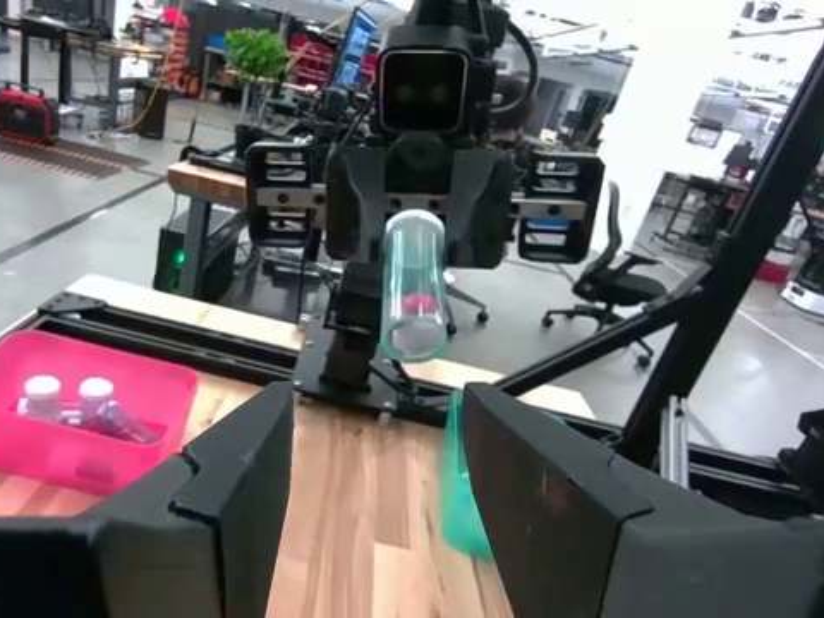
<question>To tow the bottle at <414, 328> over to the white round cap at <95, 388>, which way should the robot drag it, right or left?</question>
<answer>Left</answer>
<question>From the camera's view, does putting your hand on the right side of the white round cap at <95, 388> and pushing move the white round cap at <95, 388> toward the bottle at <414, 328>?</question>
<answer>No</answer>
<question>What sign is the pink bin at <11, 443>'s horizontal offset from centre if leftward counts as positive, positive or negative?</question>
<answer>Positive</answer>
